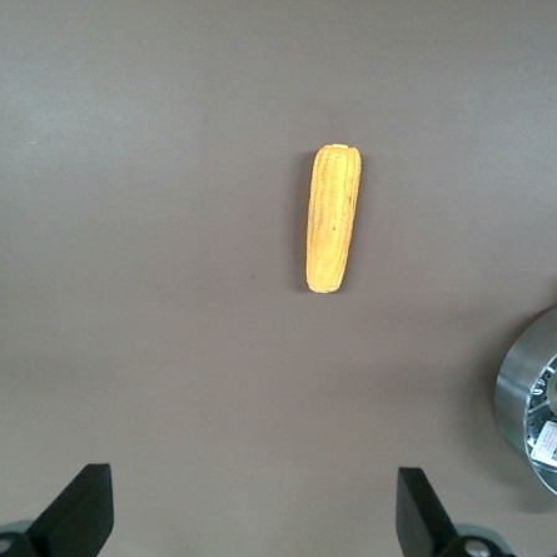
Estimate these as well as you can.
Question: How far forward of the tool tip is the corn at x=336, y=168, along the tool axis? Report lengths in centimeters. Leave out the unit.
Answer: 34.9

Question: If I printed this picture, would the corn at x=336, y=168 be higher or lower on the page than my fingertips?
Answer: higher

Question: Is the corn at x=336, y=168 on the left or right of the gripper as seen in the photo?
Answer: right

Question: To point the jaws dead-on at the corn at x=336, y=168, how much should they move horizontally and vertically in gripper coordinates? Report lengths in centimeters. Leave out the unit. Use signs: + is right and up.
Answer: (6.0, 15.7)

